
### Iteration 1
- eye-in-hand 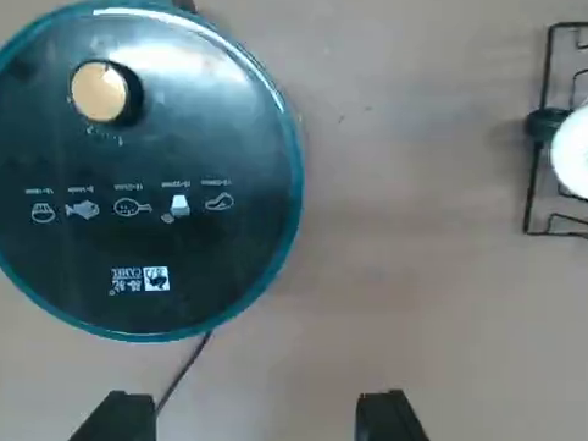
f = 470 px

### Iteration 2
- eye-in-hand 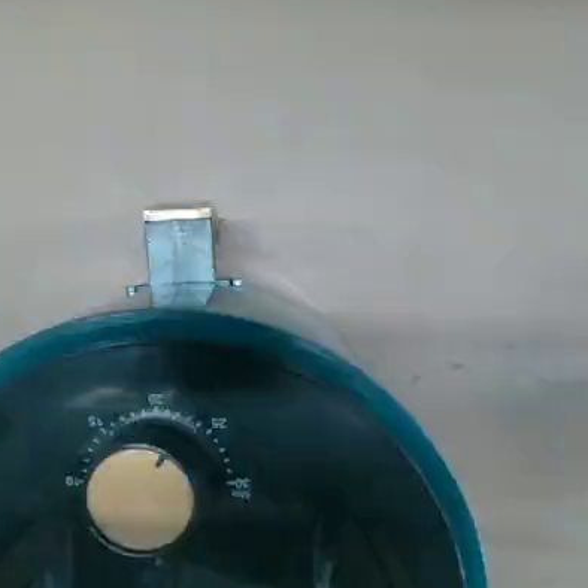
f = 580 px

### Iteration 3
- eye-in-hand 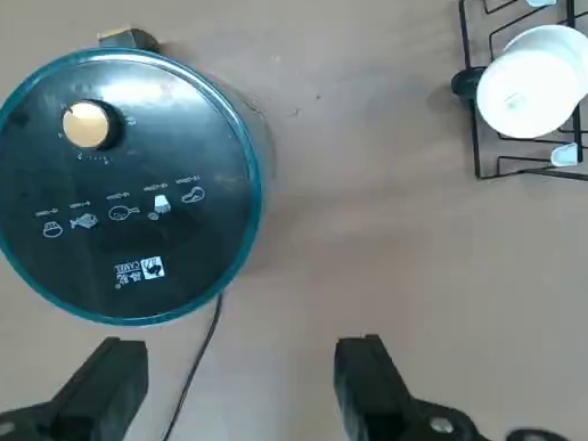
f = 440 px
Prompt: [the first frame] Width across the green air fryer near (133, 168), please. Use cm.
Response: Around 20.9 cm

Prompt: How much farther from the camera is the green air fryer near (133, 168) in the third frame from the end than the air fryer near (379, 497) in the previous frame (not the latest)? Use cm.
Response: 10.2 cm

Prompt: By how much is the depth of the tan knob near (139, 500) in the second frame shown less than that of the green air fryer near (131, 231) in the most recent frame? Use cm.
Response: 16.9 cm

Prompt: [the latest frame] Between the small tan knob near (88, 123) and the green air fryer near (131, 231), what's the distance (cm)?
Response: Around 8.4 cm

